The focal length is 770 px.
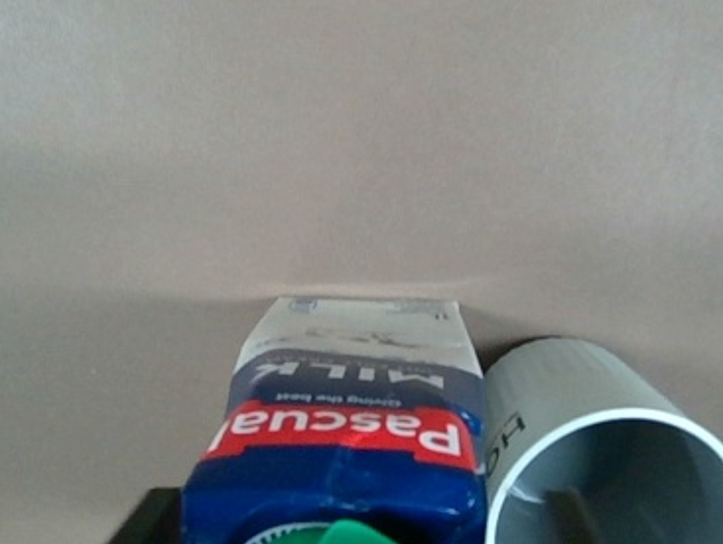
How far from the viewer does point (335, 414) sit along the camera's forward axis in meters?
0.174

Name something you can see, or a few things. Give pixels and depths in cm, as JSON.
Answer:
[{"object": "dark-blue milk carton", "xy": [347, 432], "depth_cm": 16.5}]

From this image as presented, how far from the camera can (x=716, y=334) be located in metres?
0.309

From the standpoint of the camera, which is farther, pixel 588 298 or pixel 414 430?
pixel 588 298

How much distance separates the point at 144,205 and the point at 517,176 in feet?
0.490

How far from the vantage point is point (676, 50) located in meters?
0.290

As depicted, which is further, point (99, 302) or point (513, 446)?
point (99, 302)

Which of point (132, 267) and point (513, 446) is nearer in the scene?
point (513, 446)

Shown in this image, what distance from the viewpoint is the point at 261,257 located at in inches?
12.28

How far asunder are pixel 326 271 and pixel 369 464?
164 mm

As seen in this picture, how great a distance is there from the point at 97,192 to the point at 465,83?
15.3 cm

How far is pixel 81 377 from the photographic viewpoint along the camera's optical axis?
32.4cm

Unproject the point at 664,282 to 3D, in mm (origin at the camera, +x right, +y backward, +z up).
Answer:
(125, -306, -4)

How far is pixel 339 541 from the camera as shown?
0.138m

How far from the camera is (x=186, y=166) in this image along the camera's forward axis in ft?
1.008

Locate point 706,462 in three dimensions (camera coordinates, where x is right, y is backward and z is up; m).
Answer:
(0.112, -0.242, -0.062)

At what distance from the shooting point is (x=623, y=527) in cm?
29.0

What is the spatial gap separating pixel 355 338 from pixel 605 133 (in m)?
0.136
